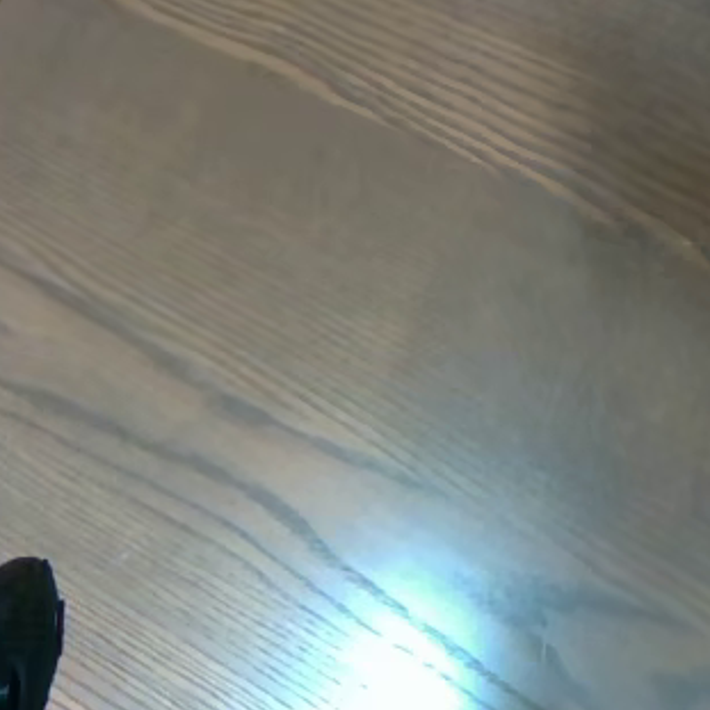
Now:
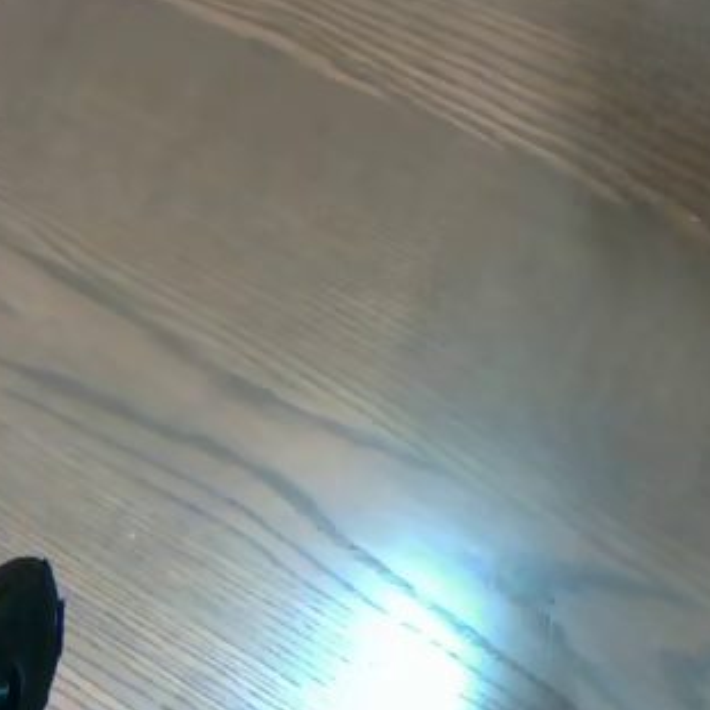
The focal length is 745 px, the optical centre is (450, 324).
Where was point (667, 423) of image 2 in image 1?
[660, 444]
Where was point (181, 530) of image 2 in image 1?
[174, 551]
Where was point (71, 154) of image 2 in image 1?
[69, 174]
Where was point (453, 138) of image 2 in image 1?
[448, 161]
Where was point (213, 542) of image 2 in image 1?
[206, 562]
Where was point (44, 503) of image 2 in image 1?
[37, 523]
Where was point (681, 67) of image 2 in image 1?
[673, 93]
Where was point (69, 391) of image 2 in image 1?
[64, 410]
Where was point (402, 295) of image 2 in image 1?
[397, 316]
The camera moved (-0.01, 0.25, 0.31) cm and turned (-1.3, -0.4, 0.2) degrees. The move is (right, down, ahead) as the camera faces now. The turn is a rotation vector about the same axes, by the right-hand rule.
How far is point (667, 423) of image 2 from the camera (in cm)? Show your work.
In image 1: (660, 444)
Lens distortion: small
Corrected for the turn = (660, 444) rotated by (1.3, 0.4, -0.2) degrees = (665, 426)
Disparity in y = 426 - 423 = 3 px, too small to triangulate
Depth: about 41.0 cm
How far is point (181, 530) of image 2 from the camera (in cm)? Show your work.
In image 1: (174, 551)
Lens distortion: small
Corrected for the turn = (174, 551) rotated by (1.3, 0.4, -0.2) degrees = (182, 533)
Disparity in y = 533 - 530 = 3 px, too small to triangulate
Depth: about 44.0 cm
